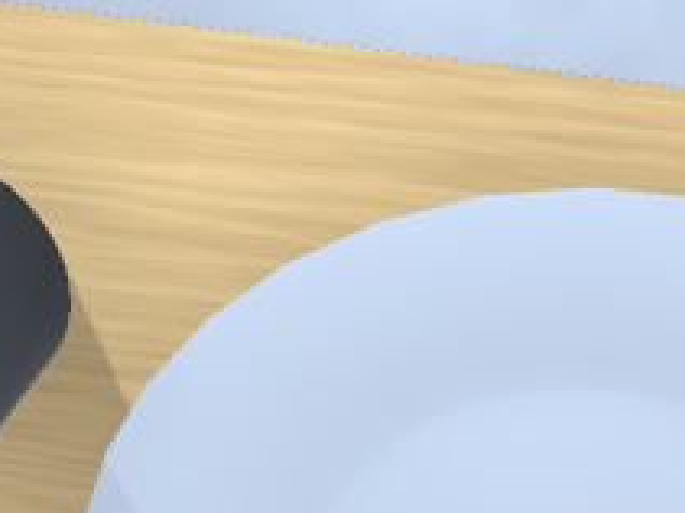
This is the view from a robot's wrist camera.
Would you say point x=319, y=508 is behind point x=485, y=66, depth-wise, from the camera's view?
yes
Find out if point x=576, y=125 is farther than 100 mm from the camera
yes
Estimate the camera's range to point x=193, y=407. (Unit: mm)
208
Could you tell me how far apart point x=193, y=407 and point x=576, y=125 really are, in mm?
108
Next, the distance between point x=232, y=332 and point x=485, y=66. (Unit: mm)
80
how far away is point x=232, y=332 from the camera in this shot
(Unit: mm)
198
